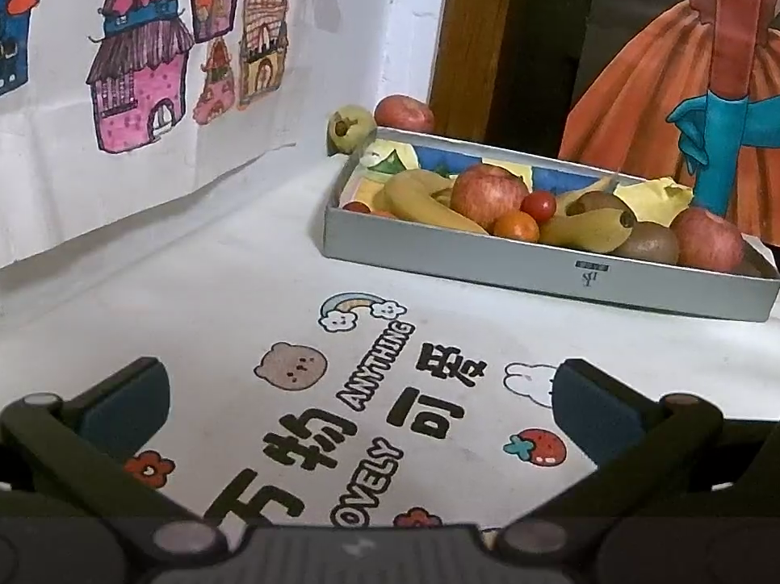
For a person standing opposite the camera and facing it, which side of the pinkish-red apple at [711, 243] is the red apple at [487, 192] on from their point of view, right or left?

right

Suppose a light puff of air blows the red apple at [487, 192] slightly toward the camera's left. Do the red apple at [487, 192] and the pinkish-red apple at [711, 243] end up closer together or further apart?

further apart

